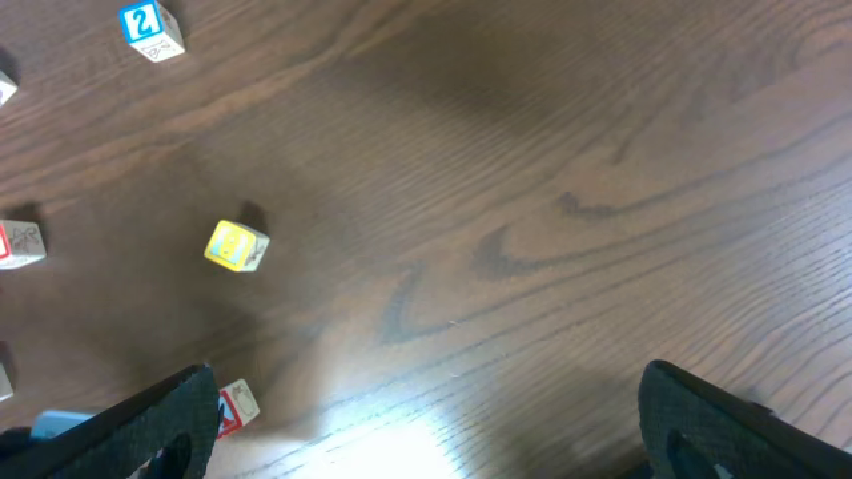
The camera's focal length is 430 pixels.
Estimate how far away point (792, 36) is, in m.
0.345
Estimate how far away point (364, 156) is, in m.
0.345
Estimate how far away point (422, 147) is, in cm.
34.5
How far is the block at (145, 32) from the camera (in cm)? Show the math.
Real size ≈ 3.9 cm
Edges: (127, 39), (176, 23)
Size in the image = √((176 - 127)² + (39 - 23)²) = 52 px
Depth = focal length · real size / size in the image = 430 · 3.9 / 52 = 32.2 cm
